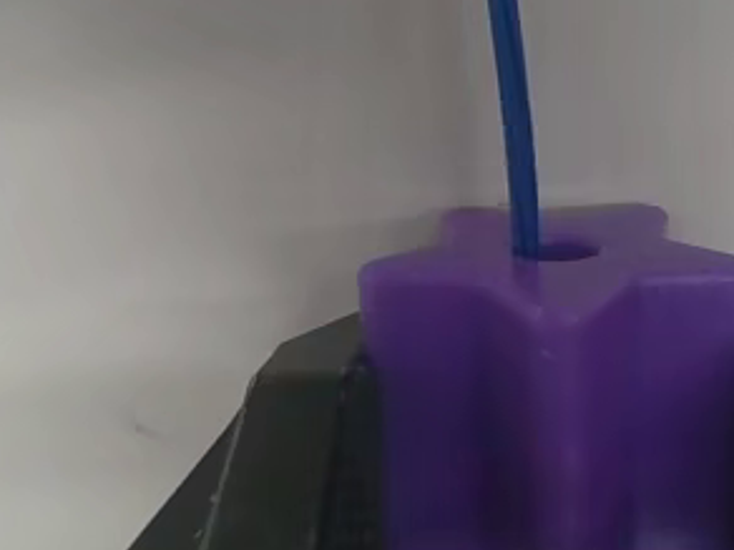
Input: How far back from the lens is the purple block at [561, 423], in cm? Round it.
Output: 7
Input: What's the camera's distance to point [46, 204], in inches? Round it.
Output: 4
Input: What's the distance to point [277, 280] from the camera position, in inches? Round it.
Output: 4
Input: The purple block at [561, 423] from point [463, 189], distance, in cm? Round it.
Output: 3
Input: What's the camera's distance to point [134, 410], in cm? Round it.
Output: 11
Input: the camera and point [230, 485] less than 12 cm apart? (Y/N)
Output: Y
